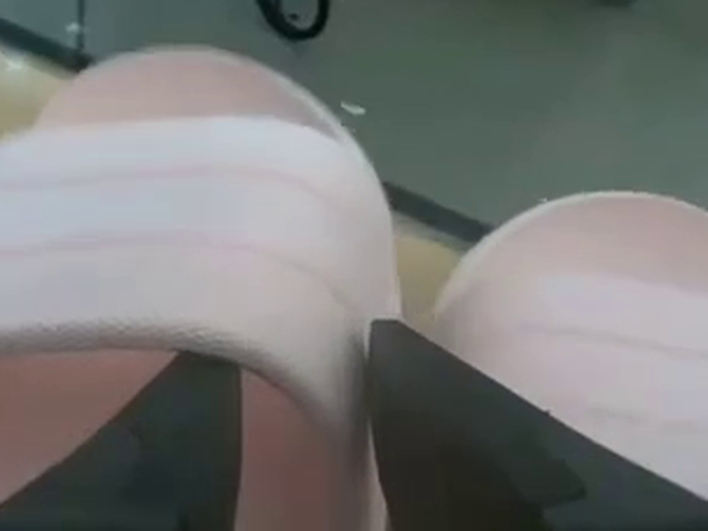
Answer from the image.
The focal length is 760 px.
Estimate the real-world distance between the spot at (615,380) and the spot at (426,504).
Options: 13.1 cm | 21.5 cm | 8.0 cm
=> 8.0 cm
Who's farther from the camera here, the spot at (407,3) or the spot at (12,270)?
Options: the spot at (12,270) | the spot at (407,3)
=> the spot at (407,3)
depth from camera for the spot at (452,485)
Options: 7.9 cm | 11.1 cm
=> 7.9 cm
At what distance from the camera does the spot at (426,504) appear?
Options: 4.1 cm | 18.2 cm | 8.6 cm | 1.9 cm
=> 8.6 cm
